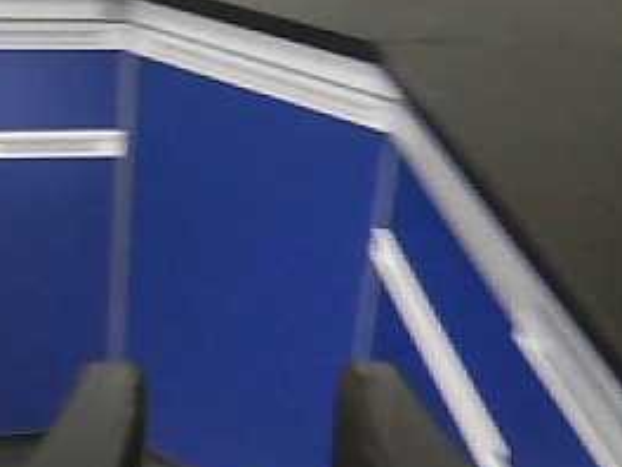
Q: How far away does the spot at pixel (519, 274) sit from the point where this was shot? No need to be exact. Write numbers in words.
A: Eighty-nine centimetres.
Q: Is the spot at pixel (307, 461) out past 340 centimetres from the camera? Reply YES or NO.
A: NO.
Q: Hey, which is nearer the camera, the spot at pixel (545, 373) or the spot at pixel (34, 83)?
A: The spot at pixel (545, 373).
